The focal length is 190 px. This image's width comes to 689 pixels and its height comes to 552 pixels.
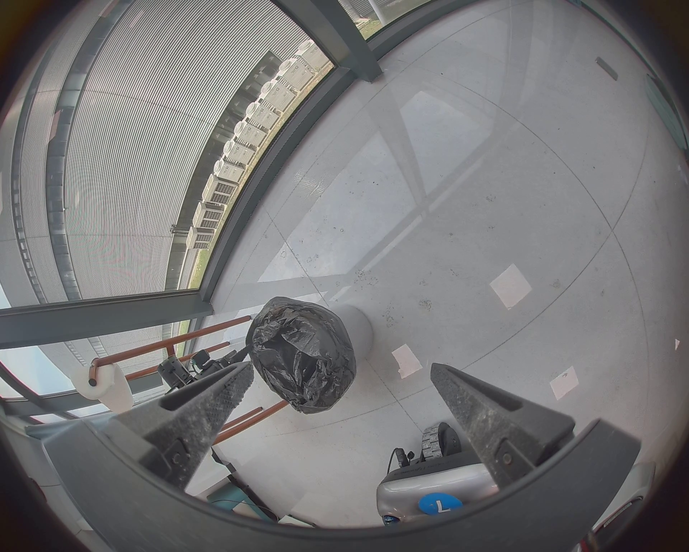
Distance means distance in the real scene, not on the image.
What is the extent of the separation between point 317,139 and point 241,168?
32.8 cm

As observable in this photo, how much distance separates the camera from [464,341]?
409 millimetres

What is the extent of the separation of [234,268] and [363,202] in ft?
2.408

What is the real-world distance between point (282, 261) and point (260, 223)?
217mm

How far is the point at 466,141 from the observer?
0.361m

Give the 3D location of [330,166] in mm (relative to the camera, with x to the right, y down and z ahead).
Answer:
(-46, -359, 561)

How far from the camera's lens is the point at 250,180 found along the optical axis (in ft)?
2.275

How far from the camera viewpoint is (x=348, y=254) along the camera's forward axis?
0.553 metres

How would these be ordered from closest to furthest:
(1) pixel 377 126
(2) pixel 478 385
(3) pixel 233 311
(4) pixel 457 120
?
(2) pixel 478 385, (4) pixel 457 120, (1) pixel 377 126, (3) pixel 233 311

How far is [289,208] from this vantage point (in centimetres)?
65.8

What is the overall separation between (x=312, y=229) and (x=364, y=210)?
19.1cm

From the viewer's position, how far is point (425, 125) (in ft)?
1.331

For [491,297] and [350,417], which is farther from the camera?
[350,417]

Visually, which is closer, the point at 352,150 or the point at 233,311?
the point at 352,150

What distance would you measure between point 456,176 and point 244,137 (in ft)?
2.333

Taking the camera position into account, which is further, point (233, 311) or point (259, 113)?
point (233, 311)

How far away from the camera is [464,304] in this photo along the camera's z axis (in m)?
0.408

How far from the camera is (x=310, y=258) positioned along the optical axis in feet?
2.041

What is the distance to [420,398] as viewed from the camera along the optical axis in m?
0.470

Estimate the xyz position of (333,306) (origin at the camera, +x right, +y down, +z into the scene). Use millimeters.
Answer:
(-35, 94, 592)

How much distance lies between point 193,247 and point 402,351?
1015 millimetres

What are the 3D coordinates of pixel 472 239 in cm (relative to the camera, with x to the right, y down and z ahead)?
(30.6, -8.8, 38.8)

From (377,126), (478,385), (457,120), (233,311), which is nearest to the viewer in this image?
(478,385)
